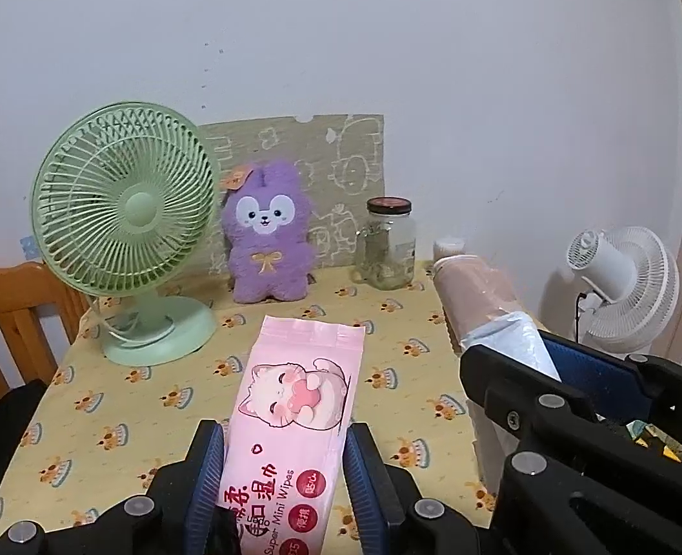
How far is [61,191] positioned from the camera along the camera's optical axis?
30.8cm

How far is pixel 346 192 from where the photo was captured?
27.35 inches

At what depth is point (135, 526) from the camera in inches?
2.28

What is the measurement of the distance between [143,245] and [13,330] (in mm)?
499

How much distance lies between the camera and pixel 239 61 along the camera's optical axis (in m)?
0.564

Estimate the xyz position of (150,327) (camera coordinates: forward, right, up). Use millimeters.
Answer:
(495, -258, -64)

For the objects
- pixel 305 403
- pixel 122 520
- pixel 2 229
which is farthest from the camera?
pixel 2 229

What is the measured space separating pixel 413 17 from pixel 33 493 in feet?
2.844

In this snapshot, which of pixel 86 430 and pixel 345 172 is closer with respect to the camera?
pixel 86 430

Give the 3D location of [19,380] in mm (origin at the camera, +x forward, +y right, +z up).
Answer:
(635, -694, -207)

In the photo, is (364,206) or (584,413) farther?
(364,206)

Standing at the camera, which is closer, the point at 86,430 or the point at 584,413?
the point at 584,413

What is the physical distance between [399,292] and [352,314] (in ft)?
0.356

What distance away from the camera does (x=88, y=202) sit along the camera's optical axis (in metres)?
0.328

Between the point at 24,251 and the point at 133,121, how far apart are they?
1.463 feet

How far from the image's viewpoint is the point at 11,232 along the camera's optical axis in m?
0.542

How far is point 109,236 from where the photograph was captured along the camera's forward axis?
0.347m

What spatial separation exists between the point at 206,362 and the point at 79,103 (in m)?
0.483

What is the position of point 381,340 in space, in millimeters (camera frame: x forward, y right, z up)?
(513, 54, -80)

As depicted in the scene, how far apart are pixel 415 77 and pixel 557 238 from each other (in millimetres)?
493

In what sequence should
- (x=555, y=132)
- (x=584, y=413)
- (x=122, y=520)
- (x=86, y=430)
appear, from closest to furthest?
1. (x=122, y=520)
2. (x=584, y=413)
3. (x=86, y=430)
4. (x=555, y=132)

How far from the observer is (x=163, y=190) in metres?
0.376

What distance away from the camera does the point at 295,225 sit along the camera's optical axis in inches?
23.71
